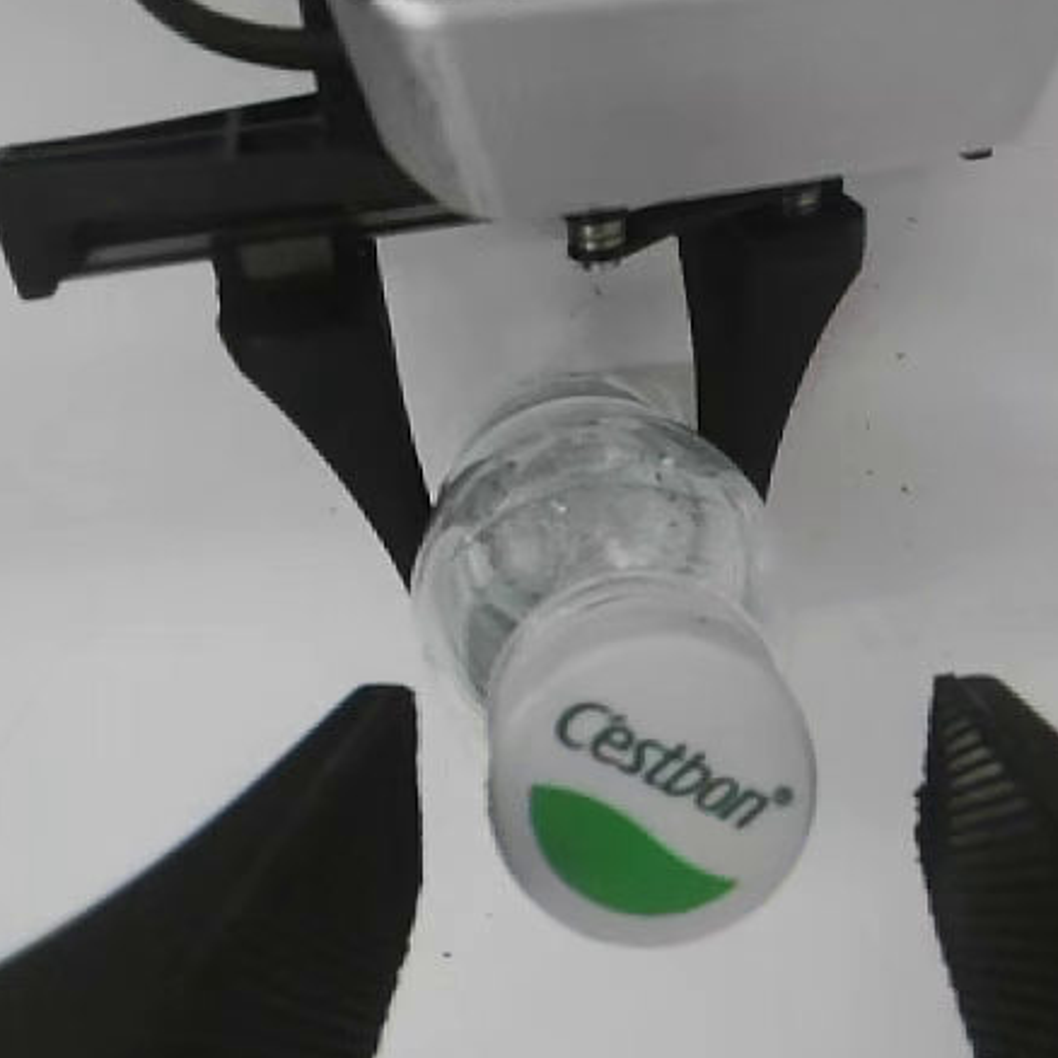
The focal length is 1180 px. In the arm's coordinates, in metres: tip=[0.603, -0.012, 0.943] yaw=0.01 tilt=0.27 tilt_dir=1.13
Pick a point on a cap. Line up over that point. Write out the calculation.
Cap: at (650, 783)
Going straight down, the gripper lands at: (680, 769)
Gap right in the picture ≈ -0.004 m
Gap up in the picture ≈ 0.003 m
Picture right, in the arm's axes = (cos(yaw), sin(yaw)) = (cos(0.01), sin(0.01)) = (1.000, 0.010)
Picture up, in the arm's axes = (-sin(yaw), cos(yaw)) = (-0.010, 1.000)
Move = gap right × picture right + gap up × picture up = -0.004 × (1.000, 0.010) + 0.003 × (-0.010, 1.000) = (-0.004, 0.003) m
Goal = tip + move = (0.603, -0.012) + (-0.004, 0.003) = (0.599, -0.009) m
Distance to move = √((-0.004)² + 0.003²) = 0.005 m
Lined up already (within 0.02 m)? 0.005 < 0.02, so yes
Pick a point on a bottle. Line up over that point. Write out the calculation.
Bottle: at (646, 708)
Going straight down, the gripper lands at: (680, 769)
Gap right in the picture ≈ -0.005 m
Gap up in the picture ≈ 0.010 m
Picture right, in the arm's axes = (cos(yaw), sin(yaw)) = (cos(0.01), sin(0.01)) = (1.000, 0.010)
Picture up, in the arm's axes = (-sin(yaw), cos(yaw)) = (-0.010, 1.000)
Move = gap right × picture right + gap up × picture up = -0.005 × (1.000, 0.010) + 0.010 × (-0.010, 1.000) = (-0.005, 0.010) m
Goal = tip + move = (0.603, -0.012) + (-0.005, 0.010) = (0.598, -0.002) m
Distance to move = √((-0.005)² + 0.010²) = 0.011 m
Lined up already (within 0.02 m)? 0.011 < 0.02, so yes
